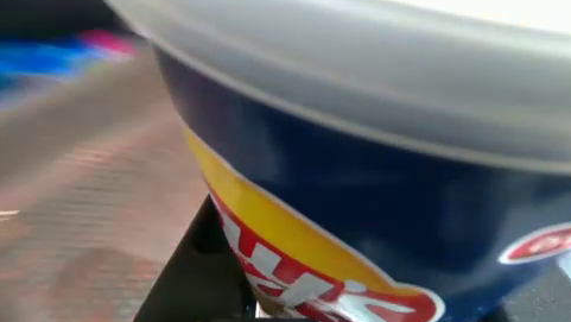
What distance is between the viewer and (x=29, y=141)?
1.124 feet

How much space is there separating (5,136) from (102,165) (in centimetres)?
9.2

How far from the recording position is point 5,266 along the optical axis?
34.5 cm

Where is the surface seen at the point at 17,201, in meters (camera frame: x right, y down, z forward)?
(-0.236, 0.035, 0.363)

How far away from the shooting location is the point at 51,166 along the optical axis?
371 millimetres

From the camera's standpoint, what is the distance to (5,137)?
1.074 feet

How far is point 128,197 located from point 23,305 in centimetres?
11.9

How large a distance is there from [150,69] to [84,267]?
0.637 ft

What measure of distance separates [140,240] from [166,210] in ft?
0.124

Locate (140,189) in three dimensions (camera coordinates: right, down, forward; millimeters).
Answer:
(-147, 29, 412)

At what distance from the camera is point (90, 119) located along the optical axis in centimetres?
37.3

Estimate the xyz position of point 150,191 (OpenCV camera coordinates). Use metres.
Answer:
(-0.138, 0.031, 0.414)

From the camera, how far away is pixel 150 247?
1.274ft

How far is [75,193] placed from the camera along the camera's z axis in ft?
1.271

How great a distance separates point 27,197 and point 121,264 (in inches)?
3.99

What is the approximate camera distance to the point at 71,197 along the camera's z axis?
0.385m

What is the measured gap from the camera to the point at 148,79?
1.305 feet
